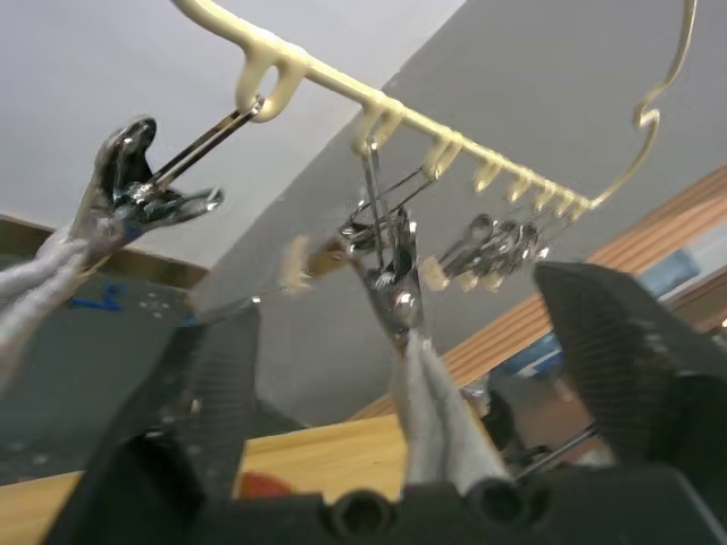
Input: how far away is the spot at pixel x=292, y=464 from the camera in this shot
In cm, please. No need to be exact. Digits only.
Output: 34
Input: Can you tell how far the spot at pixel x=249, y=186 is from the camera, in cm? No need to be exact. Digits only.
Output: 106
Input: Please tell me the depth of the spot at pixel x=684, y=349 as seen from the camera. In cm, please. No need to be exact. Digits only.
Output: 7
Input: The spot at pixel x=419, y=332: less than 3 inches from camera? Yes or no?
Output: No
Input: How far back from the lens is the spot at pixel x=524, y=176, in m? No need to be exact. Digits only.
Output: 0.28
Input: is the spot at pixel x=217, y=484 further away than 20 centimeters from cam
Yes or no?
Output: No
